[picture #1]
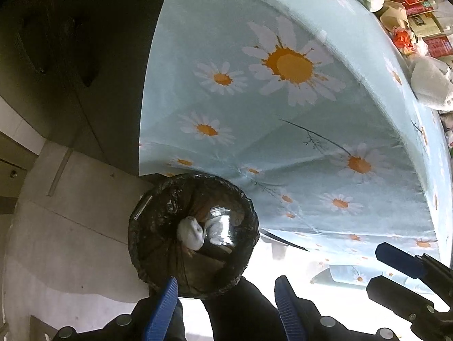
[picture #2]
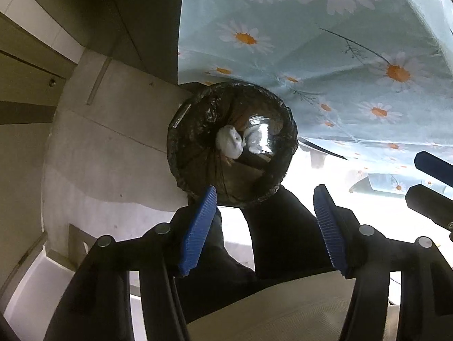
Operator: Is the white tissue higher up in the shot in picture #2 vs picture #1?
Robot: yes
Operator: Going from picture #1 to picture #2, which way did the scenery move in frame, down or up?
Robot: up
